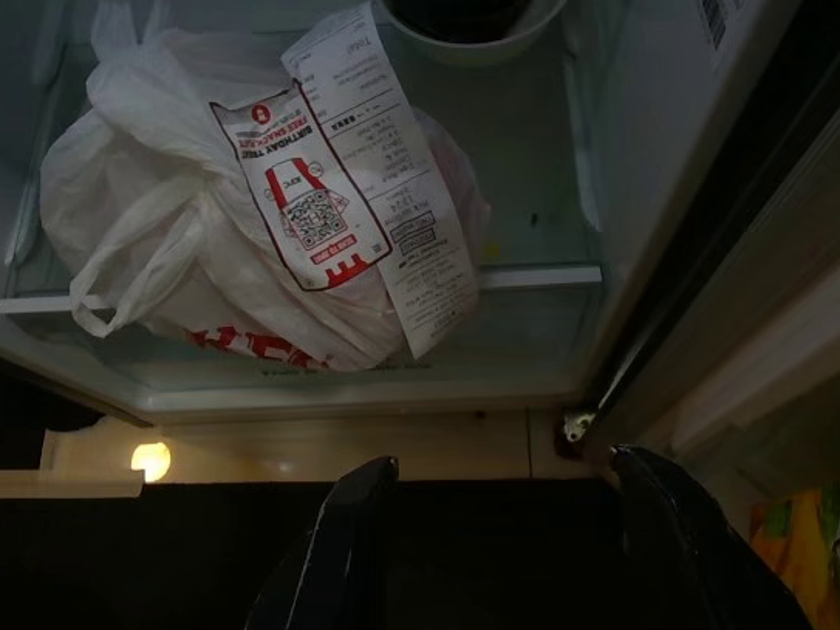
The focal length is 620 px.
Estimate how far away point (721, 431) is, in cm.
29.7
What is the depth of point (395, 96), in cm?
31.3
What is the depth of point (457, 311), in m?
0.388
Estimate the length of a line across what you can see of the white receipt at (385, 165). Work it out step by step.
Physical span: about 18.2 cm
Endpoints: (321, 22), (456, 324)
Span in the image = sqrt((456 - 321)^2 + (324 - 22)^2) = 331 px
